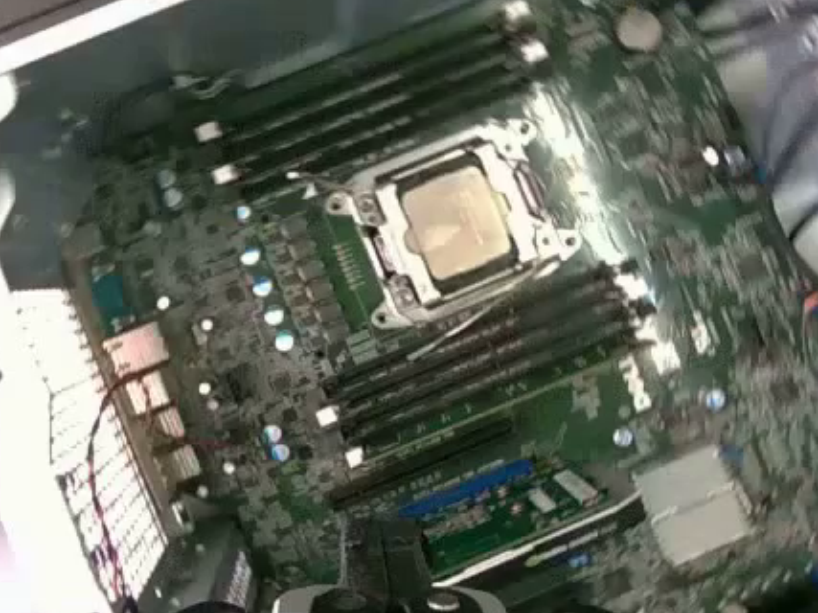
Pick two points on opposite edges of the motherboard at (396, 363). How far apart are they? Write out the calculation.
Real size ≈ 30.0 cm
Opposite edges: (154, 447), (780, 231)
Size in pixels = √((780 - 154)² + (447 - 231)²) = 662 px
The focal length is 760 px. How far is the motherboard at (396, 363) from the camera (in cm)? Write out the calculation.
Depth = focal length · real size / size in pixels = 760 · 30.0 / 662 = 34.4 cm
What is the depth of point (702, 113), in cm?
34.9
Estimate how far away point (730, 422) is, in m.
0.35
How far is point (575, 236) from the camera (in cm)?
34.7
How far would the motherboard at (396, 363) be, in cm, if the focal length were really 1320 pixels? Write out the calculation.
Depth = focal length · real size / size in pixels = 1320 · 30.0 / 662 = 59.8 cm
